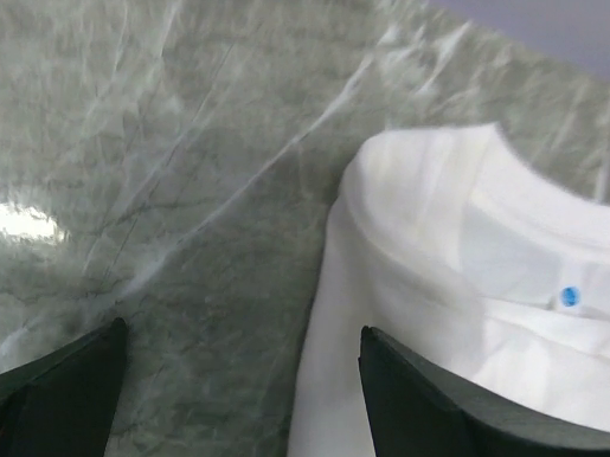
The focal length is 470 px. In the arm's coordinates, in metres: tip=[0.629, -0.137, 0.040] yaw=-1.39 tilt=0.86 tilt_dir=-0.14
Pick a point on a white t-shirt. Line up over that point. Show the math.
White t-shirt: at (494, 271)
Going straight down, the gripper lands at: (227, 326)
Offset right in the image ≈ 0.117 m
Offset up in the image ≈ 0.019 m
Image right, in the arm's axes = (cos(yaw), sin(yaw)) = (cos(-1.39), sin(-1.39)) = (0.180, -0.984)
Image up, in the arm's axes = (-sin(yaw), cos(yaw)) = (0.984, 0.180)
Move = offset right × image right + offset up × image up = 0.117 × (0.180, -0.984) + 0.019 × (0.984, 0.180) = (0.040, -0.112) m
New position = tip + move = (0.629, -0.137) + (0.040, -0.112) = (0.669, -0.249) m
Length of the move = √(0.040² + (-0.112)²) = 0.119 m
Already lined up (within 0.02 m)? 0.119 ≥ 0.02, so no
